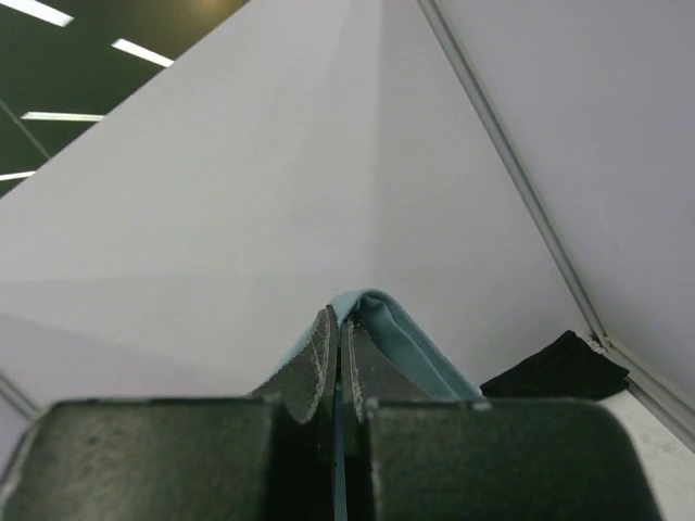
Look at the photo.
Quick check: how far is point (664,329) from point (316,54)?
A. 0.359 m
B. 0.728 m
B. 0.728 m
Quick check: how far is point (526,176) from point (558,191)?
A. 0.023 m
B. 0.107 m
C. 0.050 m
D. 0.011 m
B. 0.107 m
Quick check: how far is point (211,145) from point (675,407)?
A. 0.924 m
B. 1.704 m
A. 0.924 m
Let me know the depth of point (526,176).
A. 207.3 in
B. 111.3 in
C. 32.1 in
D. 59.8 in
C. 32.1 in
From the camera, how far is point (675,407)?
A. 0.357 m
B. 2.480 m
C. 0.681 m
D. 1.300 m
C. 0.681 m
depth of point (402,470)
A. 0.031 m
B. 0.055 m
A. 0.031 m
